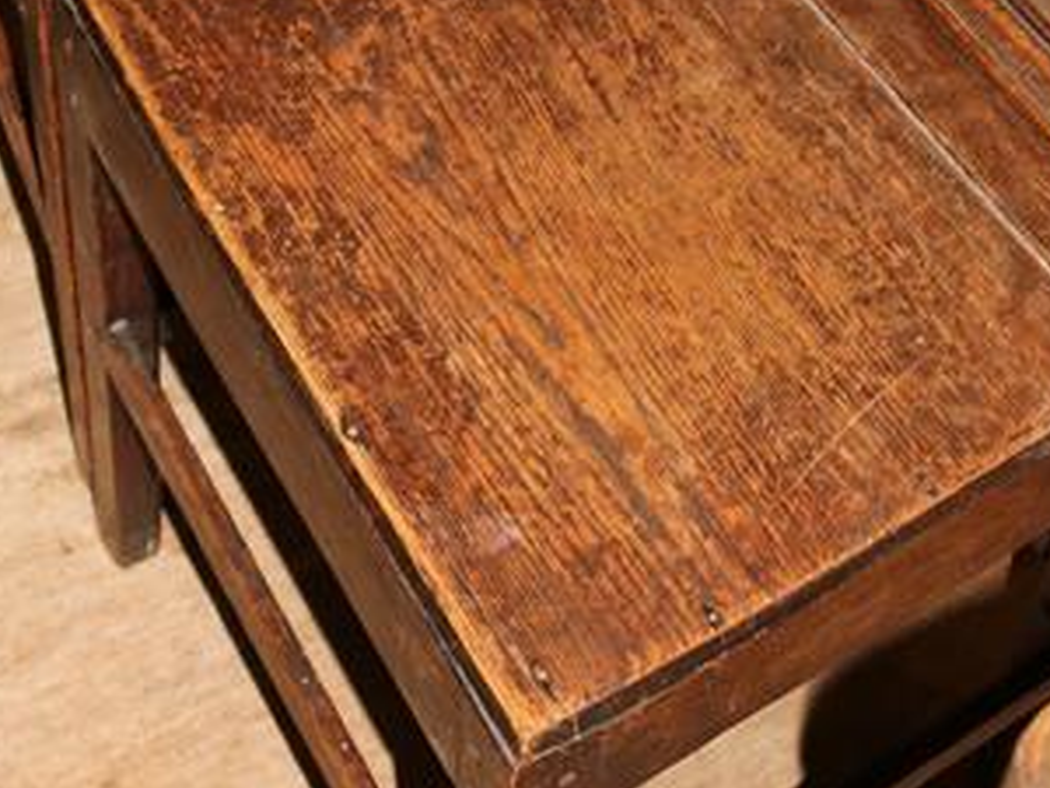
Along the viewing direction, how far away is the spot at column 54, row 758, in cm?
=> 177.6 centimeters
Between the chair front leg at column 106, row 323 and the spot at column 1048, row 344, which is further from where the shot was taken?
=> The chair front leg at column 106, row 323
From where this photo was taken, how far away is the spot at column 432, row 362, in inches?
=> 55.7 inches
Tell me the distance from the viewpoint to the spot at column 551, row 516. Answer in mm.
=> 1373 millimeters
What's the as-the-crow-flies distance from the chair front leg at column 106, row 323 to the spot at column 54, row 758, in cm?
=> 24.7 centimeters
